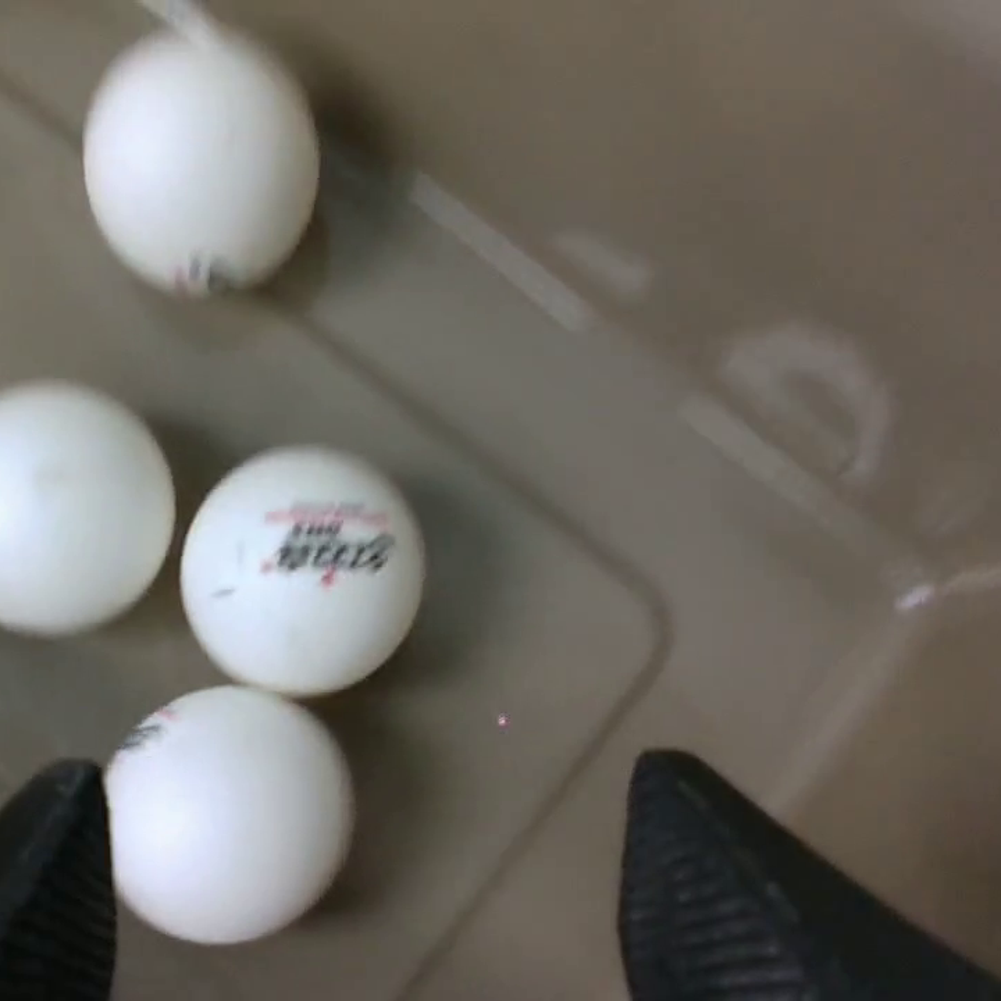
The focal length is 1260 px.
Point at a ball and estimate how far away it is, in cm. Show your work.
Position in the image: (49, 481)
Edges: (50, 381), (50, 634)
Apparent size = 634 − 381 = 253 px
Physical size ≈ 4.0 cm
Distance from the camera = focal length × physical size / apparent size = 1260 × 4.0 / 253 = 19.9 cm
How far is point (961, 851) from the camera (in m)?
0.18
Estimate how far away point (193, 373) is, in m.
0.23
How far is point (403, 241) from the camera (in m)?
0.23
